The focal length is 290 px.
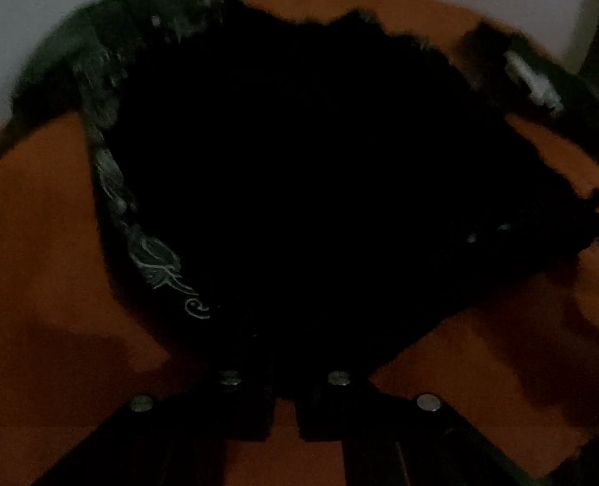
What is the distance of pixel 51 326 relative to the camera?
119 mm

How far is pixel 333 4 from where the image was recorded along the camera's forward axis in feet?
1.267

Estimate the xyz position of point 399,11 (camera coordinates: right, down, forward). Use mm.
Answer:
(196, -438, 394)

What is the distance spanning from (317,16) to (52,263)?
1.510 ft

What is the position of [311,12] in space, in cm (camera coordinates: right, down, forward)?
(2.5, -37.4, 36.0)

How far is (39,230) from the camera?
14.9cm

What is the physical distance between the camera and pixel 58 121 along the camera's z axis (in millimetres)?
210

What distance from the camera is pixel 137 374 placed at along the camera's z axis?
11.8 cm

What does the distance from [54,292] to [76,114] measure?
20.1 centimetres

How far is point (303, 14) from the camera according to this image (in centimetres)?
35.1

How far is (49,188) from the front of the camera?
16.8cm

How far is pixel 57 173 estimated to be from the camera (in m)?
0.175

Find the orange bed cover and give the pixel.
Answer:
(27,279)
